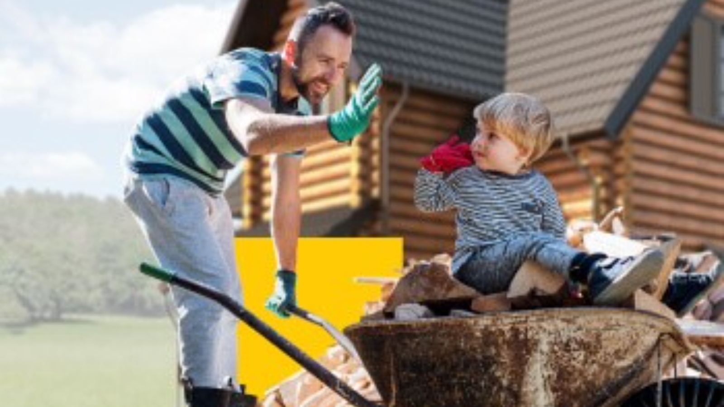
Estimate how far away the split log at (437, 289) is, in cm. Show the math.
Opposite edges: (383, 309), (479, 294)
Real size ≈ 27.8 cm
Size in pixels = √((479 - 383)² + (309 - 294)²) = 97 px
Focal length ≈ 1540 px
Distance = focal length · real size / size in pixels = 1540 · 27.8 / 97 = 441.4 cm
